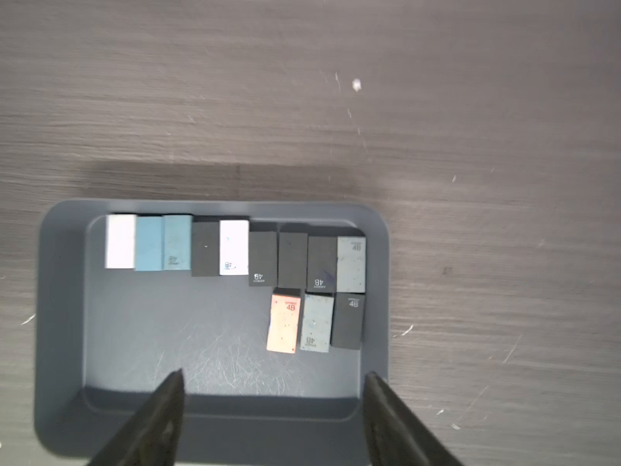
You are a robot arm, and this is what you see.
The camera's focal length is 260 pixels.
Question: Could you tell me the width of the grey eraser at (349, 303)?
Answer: 2.6 centimetres

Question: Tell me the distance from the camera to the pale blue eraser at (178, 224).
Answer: 22.6 centimetres

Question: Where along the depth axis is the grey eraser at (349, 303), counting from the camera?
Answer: 22.2 centimetres

